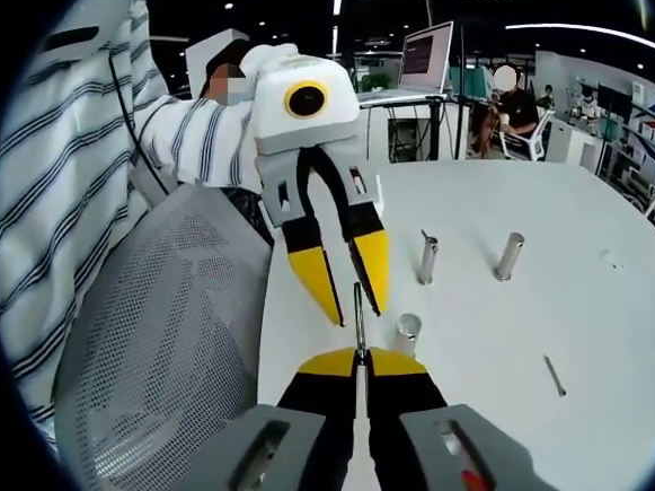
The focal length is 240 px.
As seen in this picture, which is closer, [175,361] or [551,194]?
[175,361]

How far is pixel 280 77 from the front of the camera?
4.49 inches

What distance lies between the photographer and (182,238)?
0.828ft

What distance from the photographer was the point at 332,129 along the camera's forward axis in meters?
0.153

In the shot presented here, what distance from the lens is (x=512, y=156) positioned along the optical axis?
1.548 meters

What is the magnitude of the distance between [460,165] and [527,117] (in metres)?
1.743

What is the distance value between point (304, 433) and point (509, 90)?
2.459 metres

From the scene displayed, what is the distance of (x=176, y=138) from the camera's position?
0.237m

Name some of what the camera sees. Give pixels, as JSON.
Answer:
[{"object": "mesh chair", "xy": [178, 352]}]

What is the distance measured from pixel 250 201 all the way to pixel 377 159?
5.165 ft

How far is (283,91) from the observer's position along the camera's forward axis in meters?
0.121

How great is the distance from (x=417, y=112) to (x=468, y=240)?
1.763 meters

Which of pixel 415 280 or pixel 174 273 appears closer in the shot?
pixel 174 273

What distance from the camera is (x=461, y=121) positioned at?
1537 millimetres

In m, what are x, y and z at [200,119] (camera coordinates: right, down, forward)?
(-0.162, -0.154, 0.235)

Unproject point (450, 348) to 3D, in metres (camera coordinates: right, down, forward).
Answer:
(0.118, 0.102, 0.197)

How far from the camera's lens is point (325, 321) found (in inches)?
9.88

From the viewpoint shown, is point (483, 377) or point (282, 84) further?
point (483, 377)
